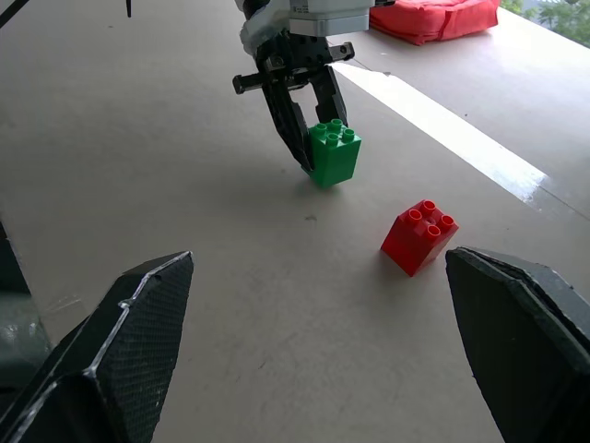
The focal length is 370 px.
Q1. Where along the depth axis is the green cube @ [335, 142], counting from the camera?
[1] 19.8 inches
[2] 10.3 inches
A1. [2]

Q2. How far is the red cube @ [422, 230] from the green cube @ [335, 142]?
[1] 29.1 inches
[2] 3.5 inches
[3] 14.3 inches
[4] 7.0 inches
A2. [2]

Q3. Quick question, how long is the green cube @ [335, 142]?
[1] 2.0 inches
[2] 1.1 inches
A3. [1]

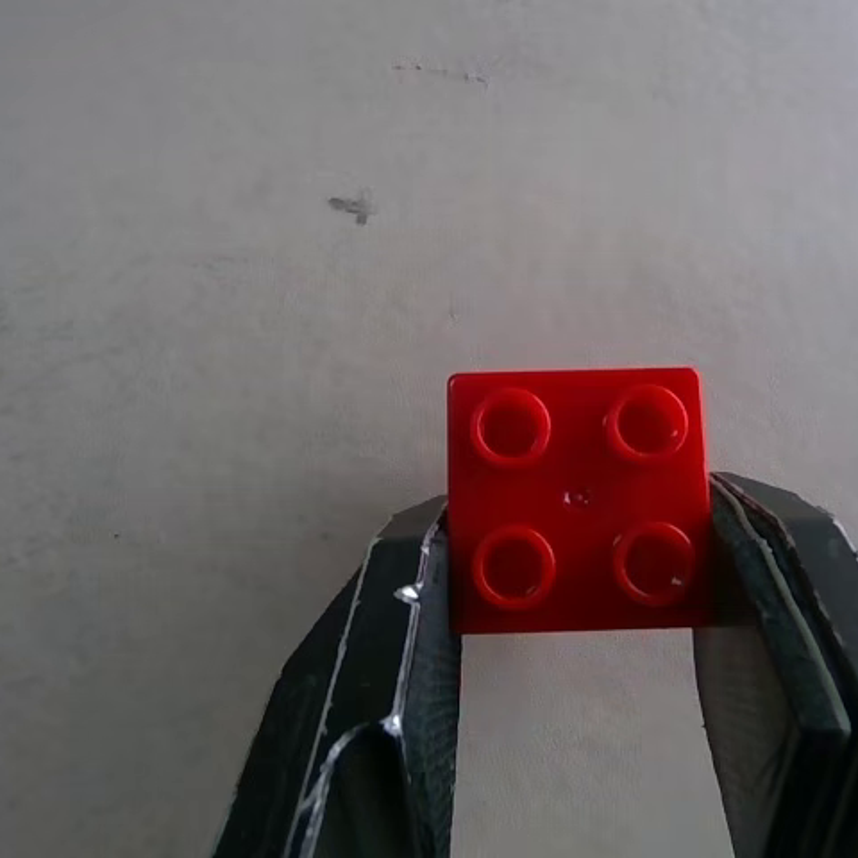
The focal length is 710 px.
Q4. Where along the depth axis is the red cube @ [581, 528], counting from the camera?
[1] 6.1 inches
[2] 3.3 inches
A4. [2]

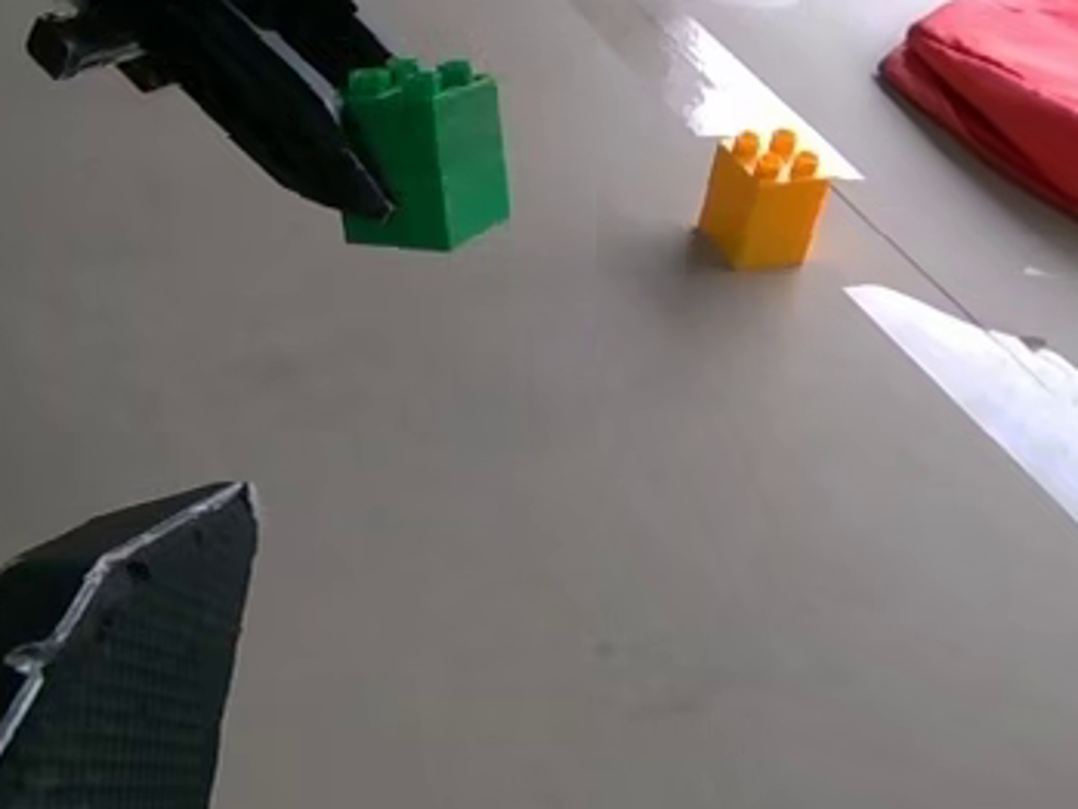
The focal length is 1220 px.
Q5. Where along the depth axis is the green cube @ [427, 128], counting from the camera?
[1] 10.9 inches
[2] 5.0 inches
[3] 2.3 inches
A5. [1]

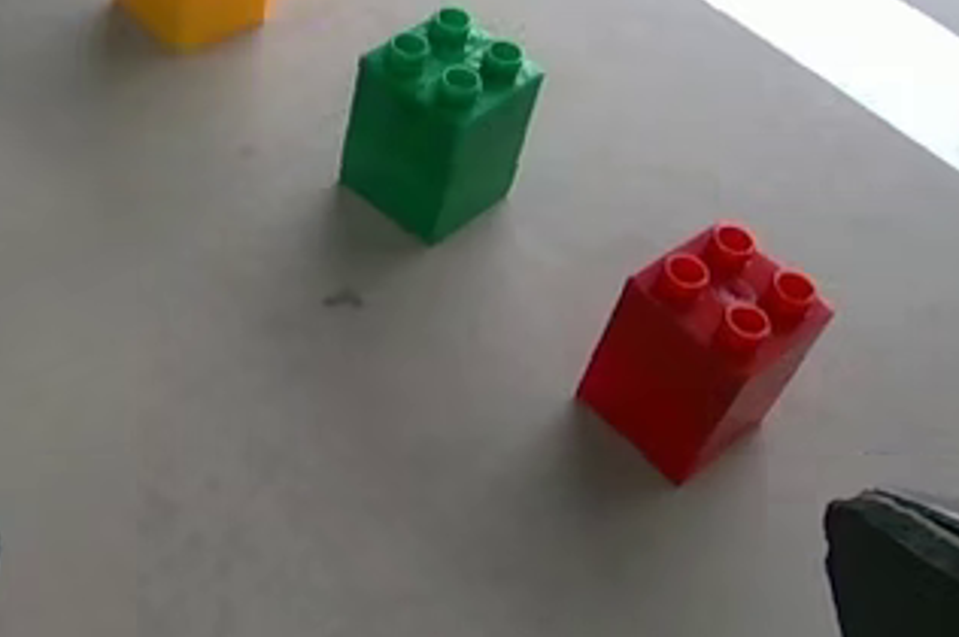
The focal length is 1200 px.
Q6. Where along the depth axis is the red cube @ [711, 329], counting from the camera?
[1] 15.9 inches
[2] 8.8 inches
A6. [2]

